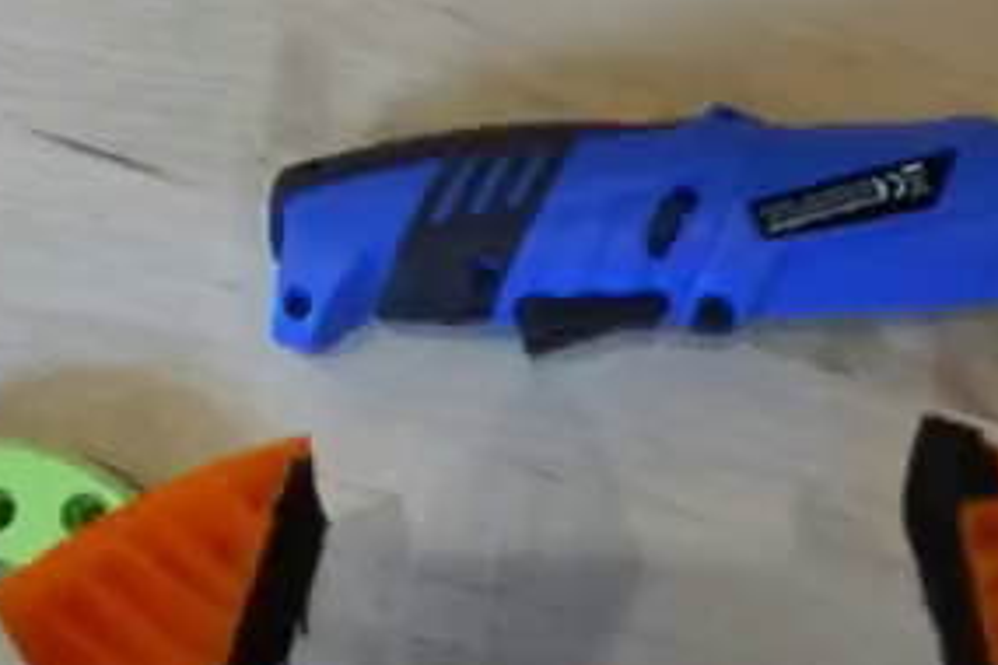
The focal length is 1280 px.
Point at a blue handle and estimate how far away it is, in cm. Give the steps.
Location: (569, 236)
Edge pixels: (692, 122), (709, 331)
Apparent span = sqrt((709 - 692)^2 + (331 - 122)^2) = 210 px
Actual span: about 4.9 cm
Depth = focal length * actual span / apparent span = 1280 * 4.9 / 210 = 29.9 cm
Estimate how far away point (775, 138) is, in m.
0.301
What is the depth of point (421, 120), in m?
0.336
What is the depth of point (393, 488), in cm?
31.6
